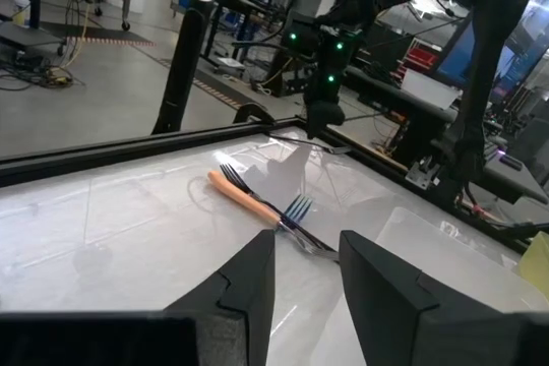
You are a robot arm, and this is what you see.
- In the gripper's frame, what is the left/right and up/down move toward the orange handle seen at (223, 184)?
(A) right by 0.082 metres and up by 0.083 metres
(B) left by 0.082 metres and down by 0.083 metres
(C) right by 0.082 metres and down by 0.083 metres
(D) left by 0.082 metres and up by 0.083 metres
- B
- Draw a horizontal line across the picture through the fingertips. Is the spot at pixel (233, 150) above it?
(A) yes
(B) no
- A
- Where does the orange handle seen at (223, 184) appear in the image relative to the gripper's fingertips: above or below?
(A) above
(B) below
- A
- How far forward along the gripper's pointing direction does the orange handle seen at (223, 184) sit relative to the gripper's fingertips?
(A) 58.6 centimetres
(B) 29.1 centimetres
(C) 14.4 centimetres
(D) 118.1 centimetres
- B
